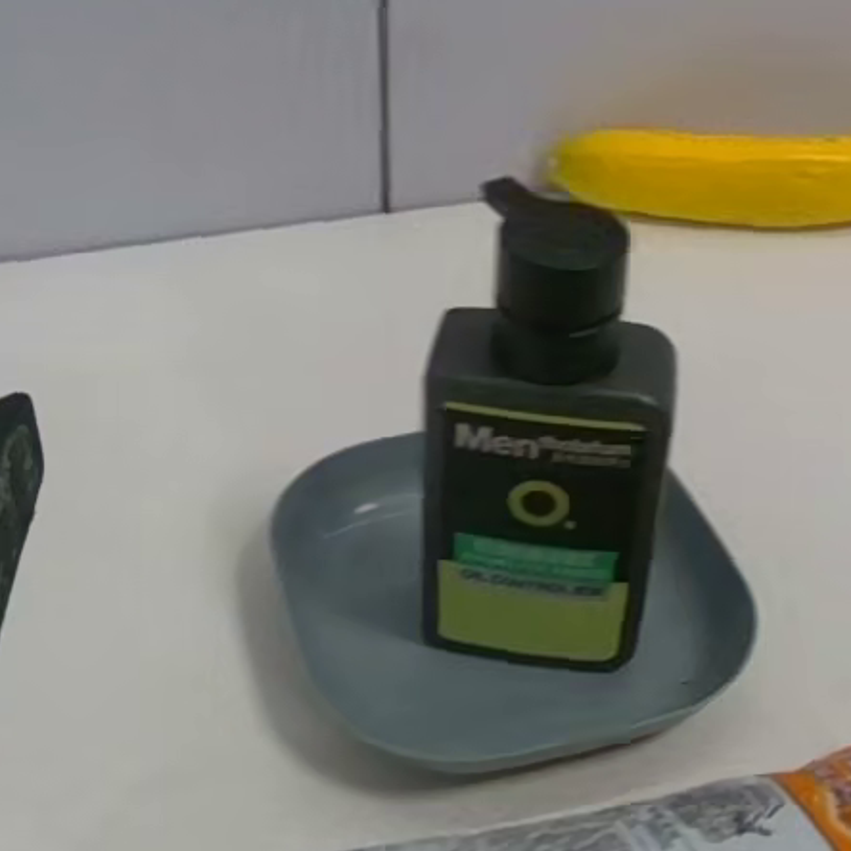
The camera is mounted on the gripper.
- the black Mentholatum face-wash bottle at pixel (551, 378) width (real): 61 millimeters
